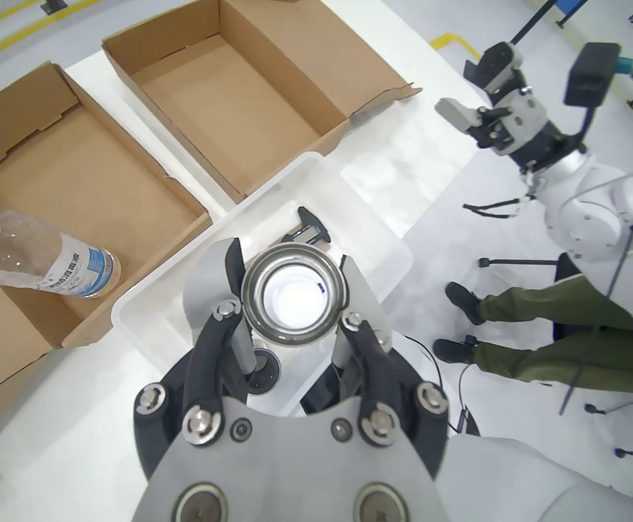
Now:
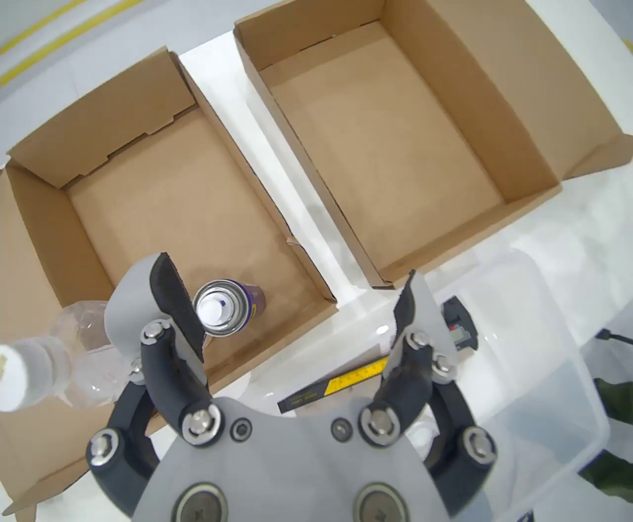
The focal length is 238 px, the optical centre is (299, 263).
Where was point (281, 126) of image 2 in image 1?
[151, 108]
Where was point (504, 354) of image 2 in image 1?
[352, 244]
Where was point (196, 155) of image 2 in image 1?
[84, 140]
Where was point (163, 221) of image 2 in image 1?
[62, 194]
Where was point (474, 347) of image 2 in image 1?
[327, 240]
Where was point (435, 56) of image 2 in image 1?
[259, 52]
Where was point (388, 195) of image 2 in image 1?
[246, 150]
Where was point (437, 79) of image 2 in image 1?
[265, 69]
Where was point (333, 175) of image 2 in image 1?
[201, 141]
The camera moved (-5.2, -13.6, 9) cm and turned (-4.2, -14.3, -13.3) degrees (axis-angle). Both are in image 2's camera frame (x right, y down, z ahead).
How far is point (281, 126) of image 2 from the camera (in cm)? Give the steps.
Same point in image 1: (151, 108)
Lens distortion: too large to triangulate
Depth by eye ≈ 26.7 cm
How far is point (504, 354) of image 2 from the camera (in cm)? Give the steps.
Same point in image 1: (352, 244)
Lens distortion: too large to triangulate
Depth by eye ≈ 26.7 cm
